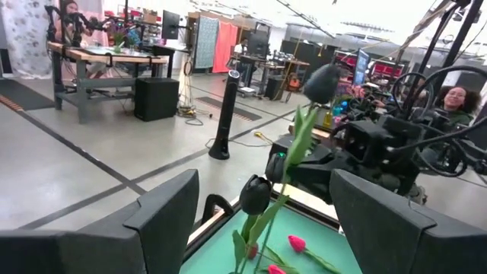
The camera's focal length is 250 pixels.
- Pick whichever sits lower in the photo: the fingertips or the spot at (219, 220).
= the spot at (219, 220)
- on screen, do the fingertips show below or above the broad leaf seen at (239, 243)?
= above
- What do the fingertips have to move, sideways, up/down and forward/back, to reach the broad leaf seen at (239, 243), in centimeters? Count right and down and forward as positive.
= (-1.8, +18.5, +16.2)
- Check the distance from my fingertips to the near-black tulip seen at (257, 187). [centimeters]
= 16.9
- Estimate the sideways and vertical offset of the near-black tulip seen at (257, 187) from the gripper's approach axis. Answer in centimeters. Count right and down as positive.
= (+0.3, +8.9)
